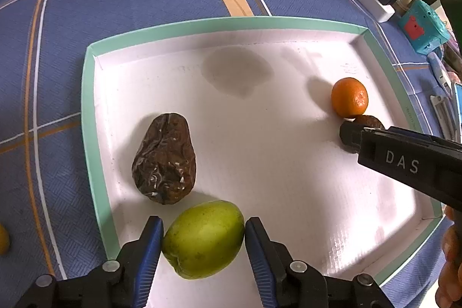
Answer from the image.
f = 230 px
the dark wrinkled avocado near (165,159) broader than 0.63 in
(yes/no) Yes
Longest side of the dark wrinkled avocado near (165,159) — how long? 2.1 in
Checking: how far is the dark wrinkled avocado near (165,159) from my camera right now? 4.8 in
